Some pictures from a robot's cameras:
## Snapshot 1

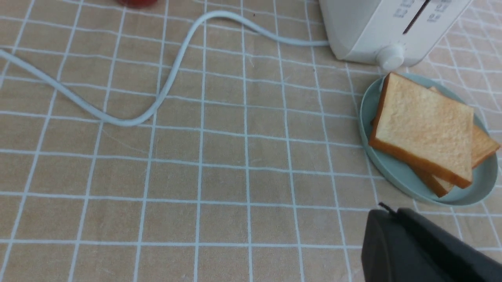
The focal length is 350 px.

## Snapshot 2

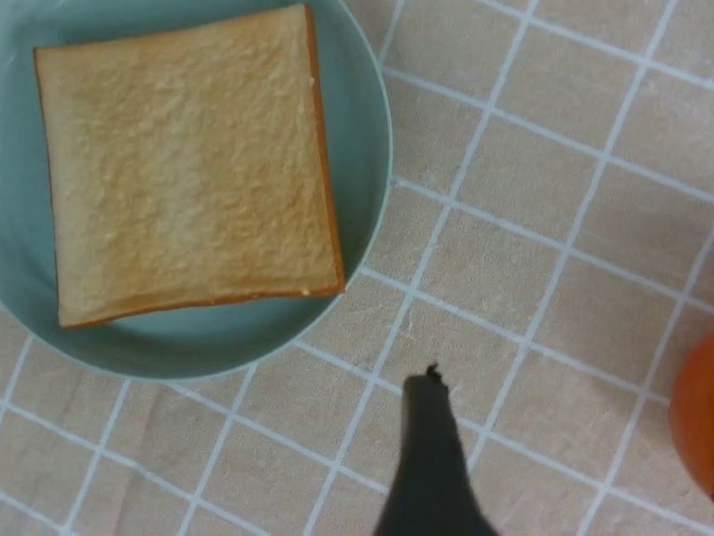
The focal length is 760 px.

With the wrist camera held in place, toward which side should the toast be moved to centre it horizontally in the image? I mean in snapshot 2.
right
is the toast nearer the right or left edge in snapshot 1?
right
